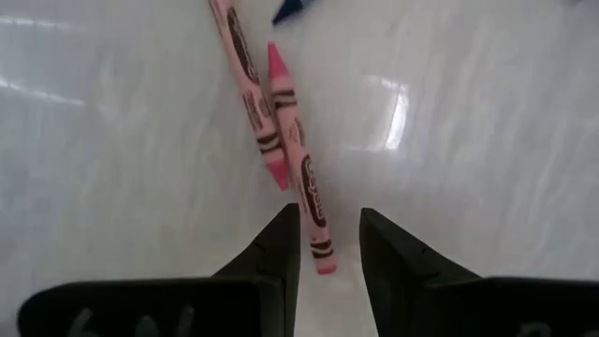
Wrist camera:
### Where's the pink crayon at (x=299, y=178) relative to the claw, left or right?
Confirmed: left.

### How far above or below the gripper's pointing line does the pink crayon at (x=299, y=178) sit in the in-hand camera?
1.2 cm up.

### How far ahead of the fingertips, in the direction they point, is the pink crayon at (x=299, y=178)?
About 1.1 cm along the axis.

